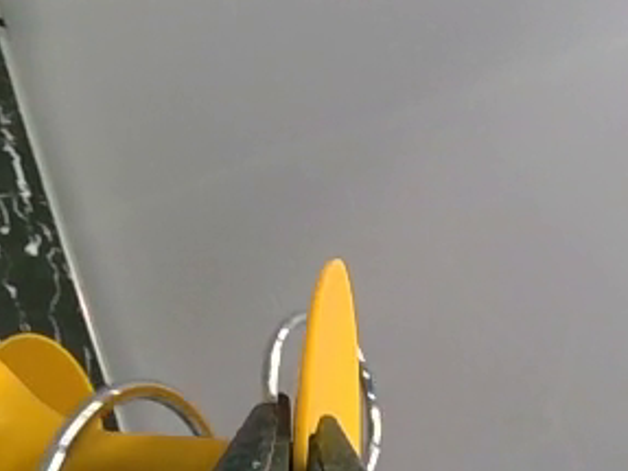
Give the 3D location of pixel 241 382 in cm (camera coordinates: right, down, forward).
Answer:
(-6.1, 12.4, 71.4)

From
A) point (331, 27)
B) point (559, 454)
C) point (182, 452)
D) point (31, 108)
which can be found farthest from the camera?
point (31, 108)

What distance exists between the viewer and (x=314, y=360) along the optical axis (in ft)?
0.462

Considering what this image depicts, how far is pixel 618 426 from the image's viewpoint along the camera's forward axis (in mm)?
597

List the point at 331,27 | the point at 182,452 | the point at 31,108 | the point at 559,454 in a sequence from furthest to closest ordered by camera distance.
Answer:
the point at 31,108 → the point at 331,27 → the point at 559,454 → the point at 182,452

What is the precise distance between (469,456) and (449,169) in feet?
0.711

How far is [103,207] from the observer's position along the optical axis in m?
0.751

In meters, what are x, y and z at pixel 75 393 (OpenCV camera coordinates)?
(-0.116, 0.076, 0.410)

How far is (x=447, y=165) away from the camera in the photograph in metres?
0.638

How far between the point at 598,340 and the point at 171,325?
35.0cm

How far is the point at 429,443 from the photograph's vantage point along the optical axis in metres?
0.654

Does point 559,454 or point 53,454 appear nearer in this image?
point 53,454

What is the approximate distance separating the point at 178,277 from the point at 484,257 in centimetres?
26.1

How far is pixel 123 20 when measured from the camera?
0.739 metres

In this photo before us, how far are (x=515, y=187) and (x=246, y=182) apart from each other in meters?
0.215

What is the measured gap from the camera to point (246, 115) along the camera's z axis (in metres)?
0.699

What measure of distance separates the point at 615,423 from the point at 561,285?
0.345 ft

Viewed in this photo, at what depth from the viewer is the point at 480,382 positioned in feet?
2.086

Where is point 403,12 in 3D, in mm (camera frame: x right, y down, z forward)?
(66, -162, 646)

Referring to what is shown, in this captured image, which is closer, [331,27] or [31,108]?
[331,27]

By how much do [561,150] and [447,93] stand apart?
92 millimetres

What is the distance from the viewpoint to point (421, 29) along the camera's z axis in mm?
642

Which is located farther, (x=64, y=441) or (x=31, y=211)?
(x=31, y=211)
